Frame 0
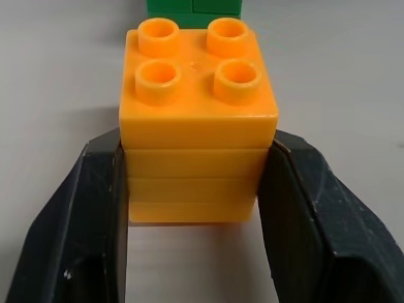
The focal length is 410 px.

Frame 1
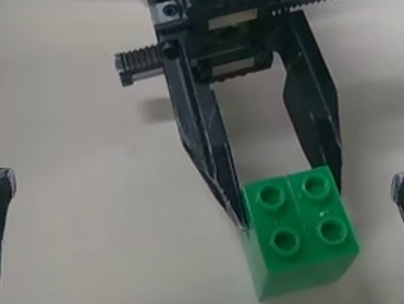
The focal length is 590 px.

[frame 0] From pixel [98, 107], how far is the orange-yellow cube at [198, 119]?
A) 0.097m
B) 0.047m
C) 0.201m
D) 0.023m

B

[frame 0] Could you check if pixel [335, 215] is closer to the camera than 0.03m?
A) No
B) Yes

A

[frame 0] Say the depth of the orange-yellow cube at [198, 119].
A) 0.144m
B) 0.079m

B

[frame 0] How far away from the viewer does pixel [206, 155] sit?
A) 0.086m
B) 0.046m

A

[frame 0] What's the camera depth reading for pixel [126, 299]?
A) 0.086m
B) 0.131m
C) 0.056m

A

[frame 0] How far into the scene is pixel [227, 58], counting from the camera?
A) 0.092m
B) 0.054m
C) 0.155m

A

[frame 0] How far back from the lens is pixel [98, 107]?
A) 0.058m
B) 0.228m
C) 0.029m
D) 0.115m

D

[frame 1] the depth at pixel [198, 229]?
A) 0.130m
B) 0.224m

B

